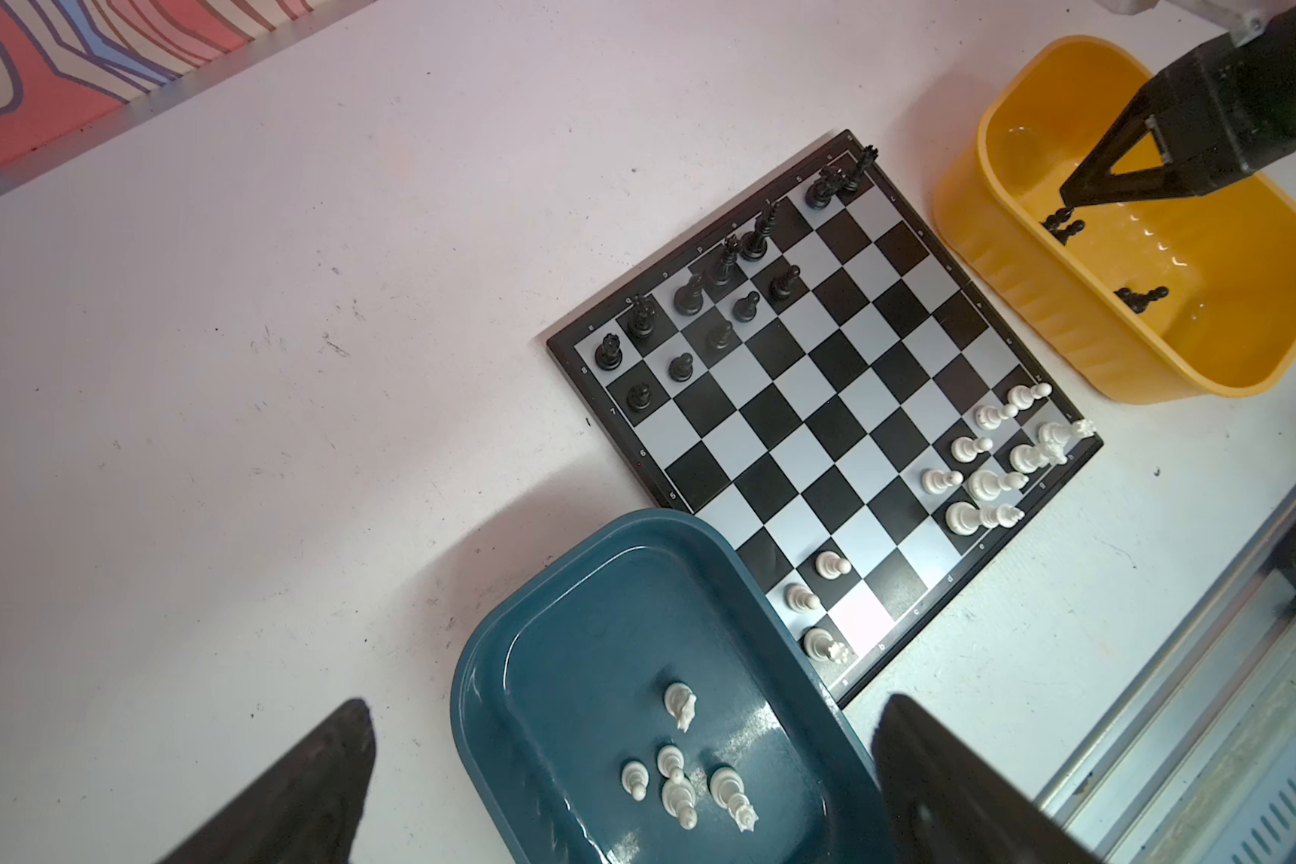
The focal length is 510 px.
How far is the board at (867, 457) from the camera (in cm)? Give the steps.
Physical size ~ 28.4 cm
Endpoints: (690, 239), (968, 580)
Size in the image = sqrt((968 - 690)**2 + (580 - 239)**2) = 440 px
Depth = focal length * physical size / size in the image = 510 * 28.4 / 440 = 32.9 cm
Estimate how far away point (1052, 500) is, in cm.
36.5
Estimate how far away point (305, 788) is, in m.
0.078
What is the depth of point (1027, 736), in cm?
33.3
